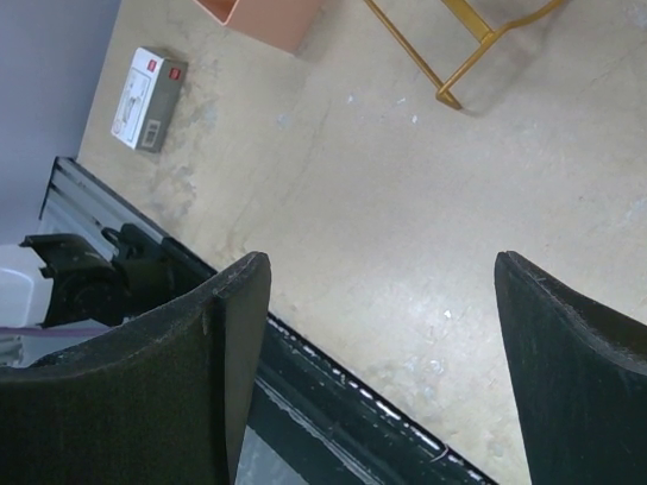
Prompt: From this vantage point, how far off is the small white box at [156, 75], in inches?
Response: Maybe 23 in.

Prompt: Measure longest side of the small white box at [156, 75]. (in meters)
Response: Estimated 0.11 m.

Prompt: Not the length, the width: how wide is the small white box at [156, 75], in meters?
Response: My estimate is 0.06 m.

